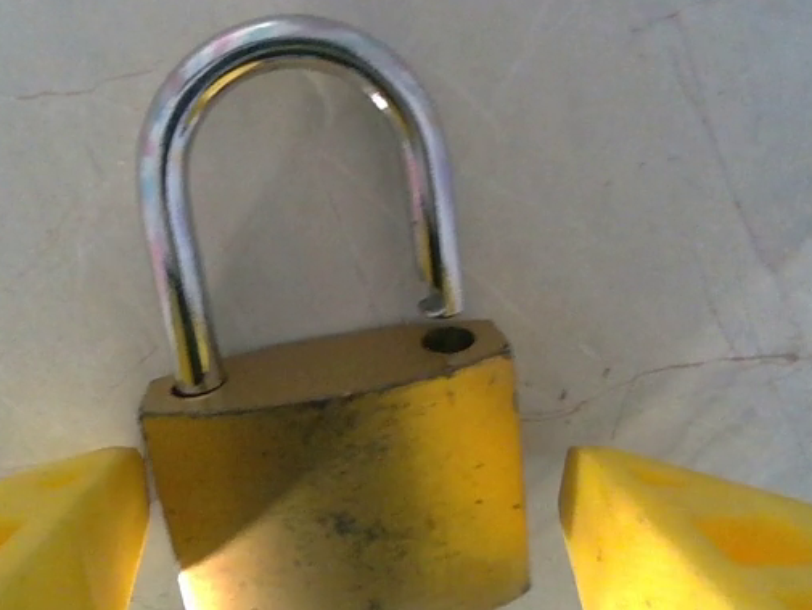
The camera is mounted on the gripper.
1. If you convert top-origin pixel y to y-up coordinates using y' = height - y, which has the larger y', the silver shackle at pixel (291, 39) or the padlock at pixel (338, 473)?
the silver shackle
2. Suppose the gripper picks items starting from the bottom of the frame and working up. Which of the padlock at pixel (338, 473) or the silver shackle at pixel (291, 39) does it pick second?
the silver shackle
